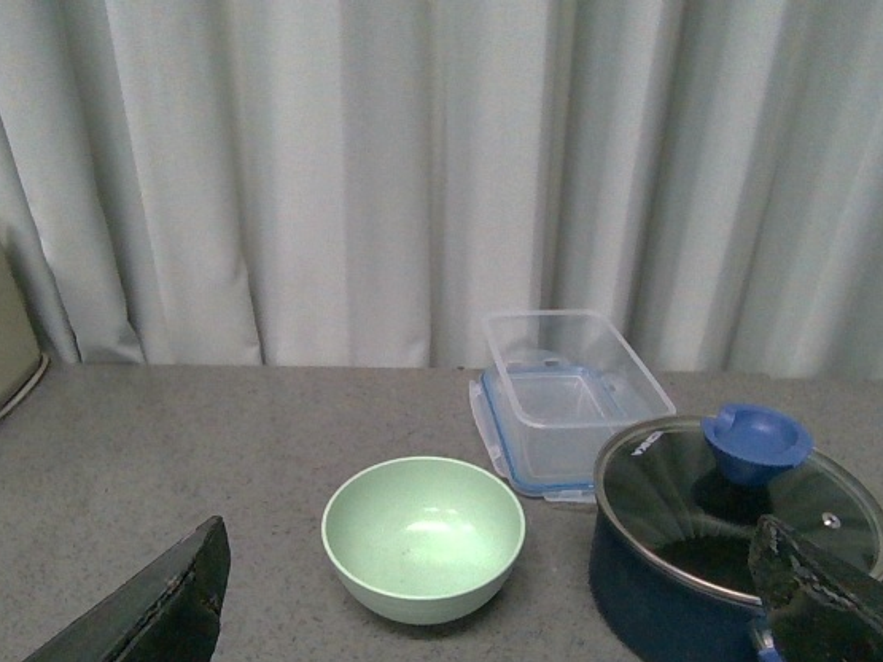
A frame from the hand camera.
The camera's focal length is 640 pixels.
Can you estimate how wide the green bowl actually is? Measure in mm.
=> 131 millimetres.
